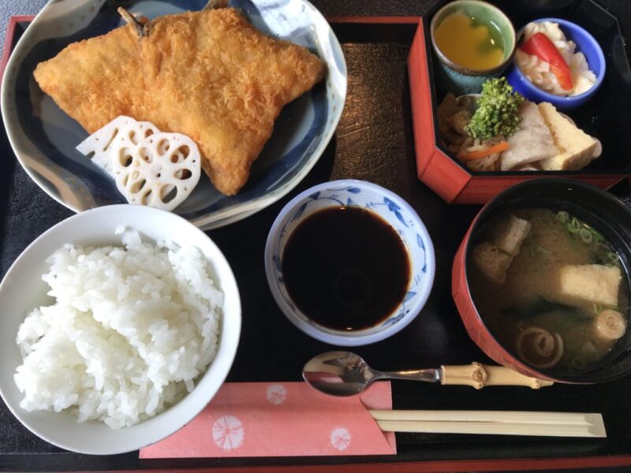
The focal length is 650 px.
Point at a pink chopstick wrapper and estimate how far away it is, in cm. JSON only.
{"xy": [281, 424], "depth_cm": 31.1}
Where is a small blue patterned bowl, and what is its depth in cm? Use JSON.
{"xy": [386, 213], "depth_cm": 33.7}
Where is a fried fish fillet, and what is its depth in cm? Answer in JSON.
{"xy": [188, 83], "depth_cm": 34.8}
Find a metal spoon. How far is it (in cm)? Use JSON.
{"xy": [361, 375], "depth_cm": 31.9}
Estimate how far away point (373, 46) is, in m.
0.398
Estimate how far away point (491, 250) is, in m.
0.322
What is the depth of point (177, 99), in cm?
34.5
